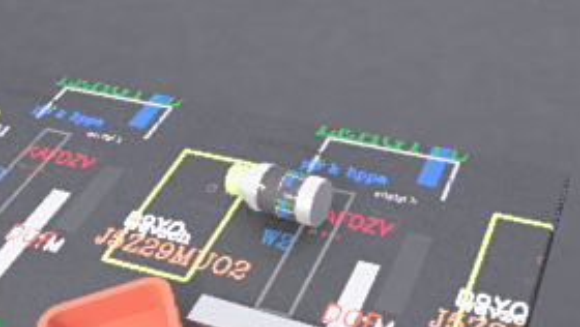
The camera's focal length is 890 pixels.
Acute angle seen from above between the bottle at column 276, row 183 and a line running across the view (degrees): 29
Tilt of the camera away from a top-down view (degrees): 48
